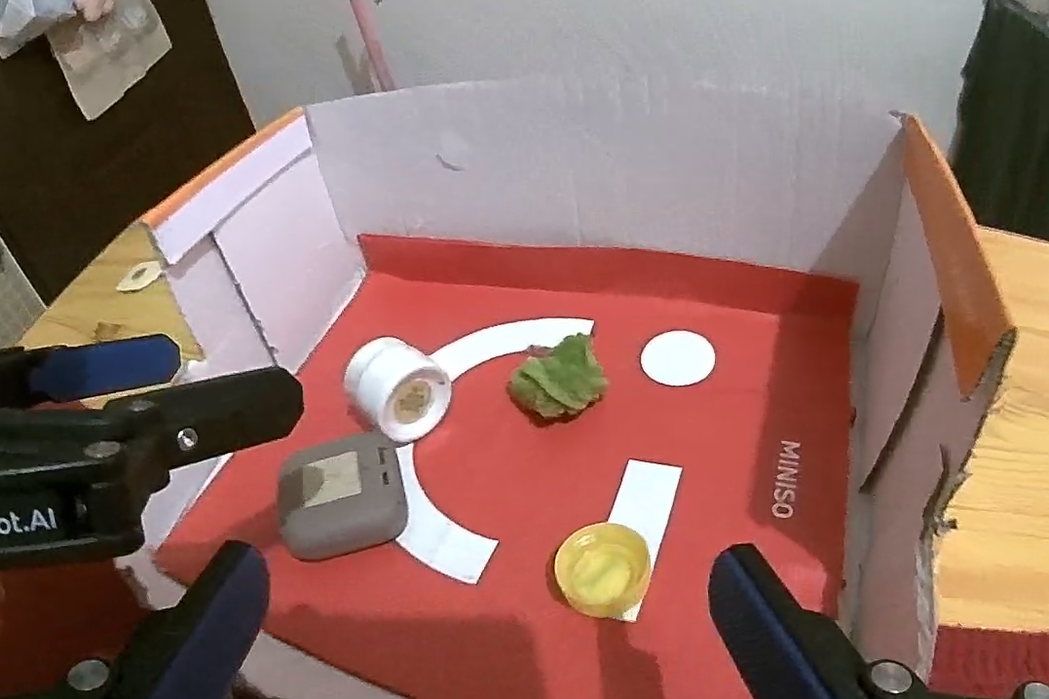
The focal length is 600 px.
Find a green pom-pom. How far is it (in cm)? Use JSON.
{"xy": [563, 381], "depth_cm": 22.7}
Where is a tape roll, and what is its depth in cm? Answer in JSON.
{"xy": [394, 385], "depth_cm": 22.7}
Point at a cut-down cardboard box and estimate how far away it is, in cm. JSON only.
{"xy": [795, 227], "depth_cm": 21.8}
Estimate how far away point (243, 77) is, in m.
1.460
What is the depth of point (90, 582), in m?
0.229
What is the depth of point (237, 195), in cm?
24.4
